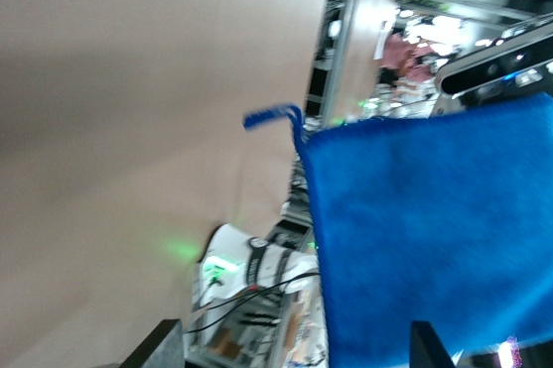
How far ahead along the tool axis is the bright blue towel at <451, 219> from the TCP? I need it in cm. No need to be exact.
About 8 cm

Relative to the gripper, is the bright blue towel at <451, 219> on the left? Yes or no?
No

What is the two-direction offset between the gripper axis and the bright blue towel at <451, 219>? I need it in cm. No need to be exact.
9 cm right / 4 cm up

